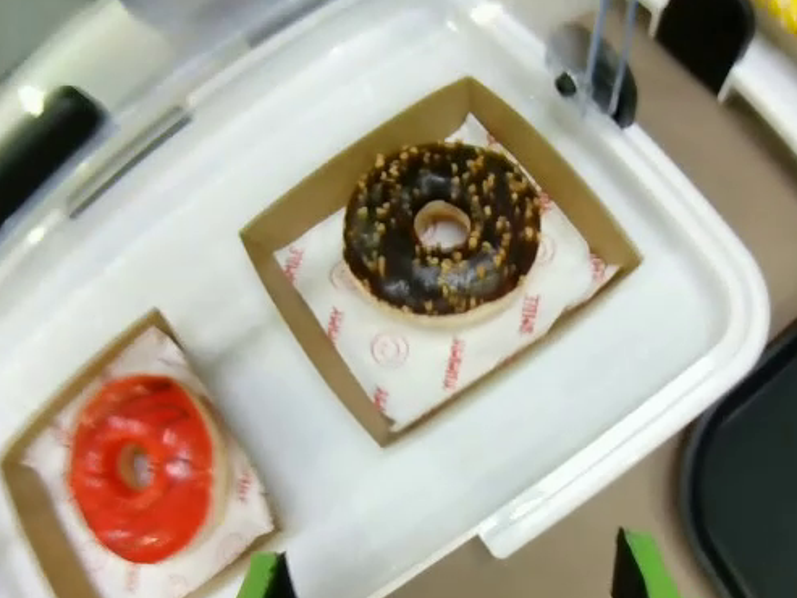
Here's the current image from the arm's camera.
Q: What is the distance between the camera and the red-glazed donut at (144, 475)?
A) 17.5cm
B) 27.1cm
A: B
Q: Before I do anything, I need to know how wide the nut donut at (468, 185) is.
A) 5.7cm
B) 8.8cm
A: B
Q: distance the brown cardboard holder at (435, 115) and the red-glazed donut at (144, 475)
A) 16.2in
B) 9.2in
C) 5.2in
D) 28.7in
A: B
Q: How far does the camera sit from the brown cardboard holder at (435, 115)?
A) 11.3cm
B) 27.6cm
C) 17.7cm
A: B
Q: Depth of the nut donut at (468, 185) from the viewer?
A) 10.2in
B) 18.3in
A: A
